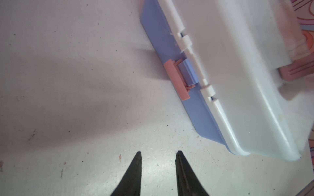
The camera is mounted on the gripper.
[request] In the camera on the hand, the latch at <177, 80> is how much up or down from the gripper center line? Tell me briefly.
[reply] Around 4.5 centimeters up, I think.
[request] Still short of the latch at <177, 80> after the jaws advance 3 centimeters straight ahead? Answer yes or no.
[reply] Yes.
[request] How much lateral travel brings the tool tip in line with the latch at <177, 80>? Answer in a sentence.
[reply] I'd say 2.4 centimeters right.
